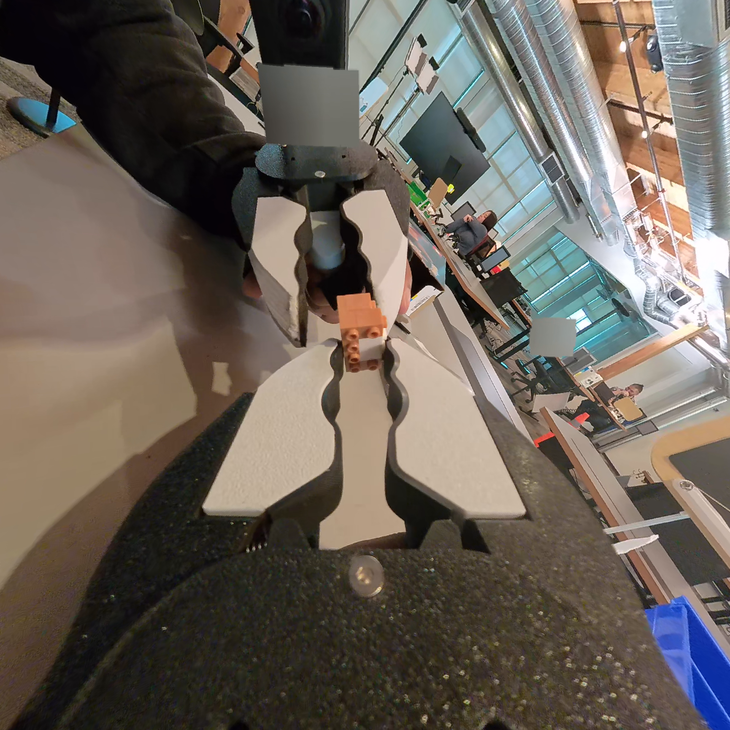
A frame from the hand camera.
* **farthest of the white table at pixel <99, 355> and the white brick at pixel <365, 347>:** white table
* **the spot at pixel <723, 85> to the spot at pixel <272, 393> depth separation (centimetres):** 200.8
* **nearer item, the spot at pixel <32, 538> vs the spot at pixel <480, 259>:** spot at pixel <32, 538>
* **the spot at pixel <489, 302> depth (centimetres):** 286.4
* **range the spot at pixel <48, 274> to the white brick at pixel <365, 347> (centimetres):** 17.9
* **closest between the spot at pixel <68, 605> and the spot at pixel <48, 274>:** spot at pixel <68, 605>
